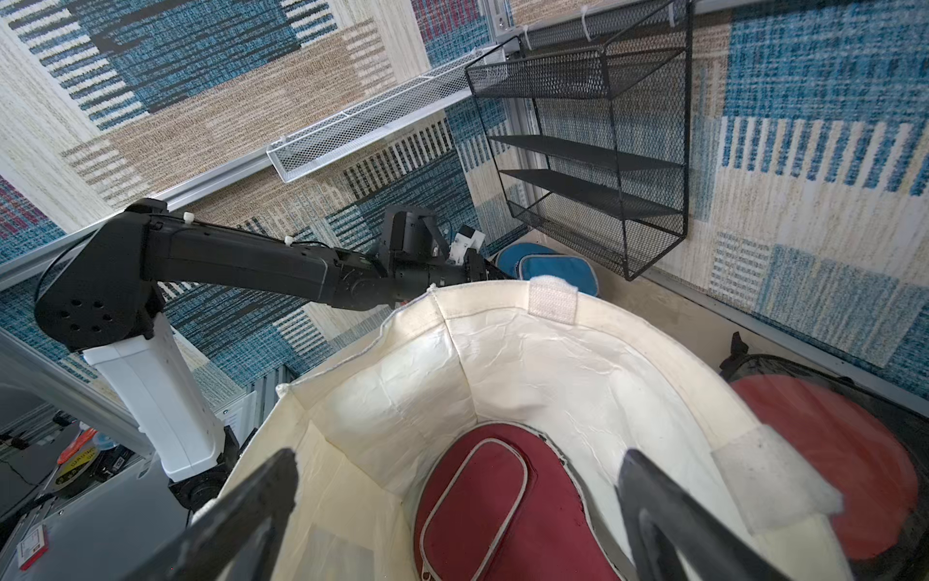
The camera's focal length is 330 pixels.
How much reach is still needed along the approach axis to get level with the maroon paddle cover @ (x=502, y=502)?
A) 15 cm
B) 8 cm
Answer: A)
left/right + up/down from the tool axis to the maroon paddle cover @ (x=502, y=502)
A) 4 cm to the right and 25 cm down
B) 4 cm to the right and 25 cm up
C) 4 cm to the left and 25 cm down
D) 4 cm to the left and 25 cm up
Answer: A)
